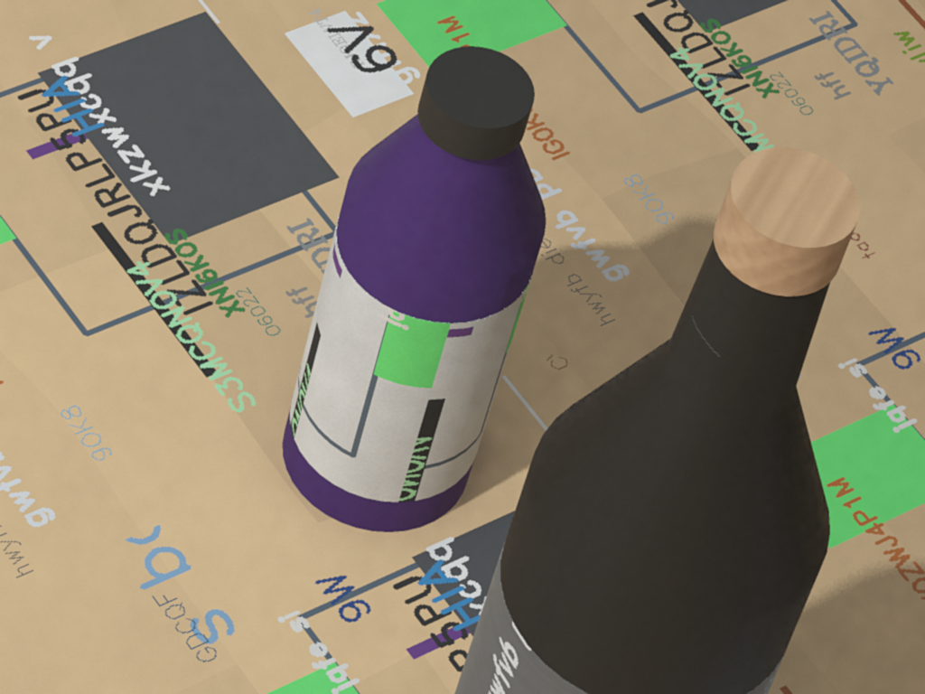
Of the bottle at (x=419, y=302) and the surface at (x=583, y=494), which sits deeper in the scene? Answer in a sentence. Answer: From the camera's viewpoint, the farther of the bottle at (x=419, y=302) and the surface at (x=583, y=494) is the bottle at (x=419, y=302).
How much greater is the camera distance to the surface at (x=515, y=464) than to the surface at (x=814, y=177)? Answer in a sentence. Answer: The depth of the surface at (x=515, y=464) minus the depth of the surface at (x=814, y=177) comes out to 1.1 ft.
Which object has the greater depth, the surface at (x=890, y=323) or the surface at (x=467, y=211)? Answer in a sentence. Answer: Out of the surface at (x=890, y=323) and the surface at (x=467, y=211), the one further from the camera is the surface at (x=890, y=323).
Guess how far the surface at (x=31, y=201) is from the lens. Answer in a sentence. Answer: The image puts the surface at (x=31, y=201) at a depth of 4.3 ft.
Using depth, how far is the bottle at (x=419, y=302) from the surface at (x=515, y=464)? Reply in plain English. Answer: Straight-line distance, the bottle at (x=419, y=302) to the surface at (x=515, y=464): 0.4 ft.
Depth to the surface at (x=670, y=308), please. Answer in a sentence. Answer: From the lens, the surface at (x=670, y=308) is about 4.4 ft away.
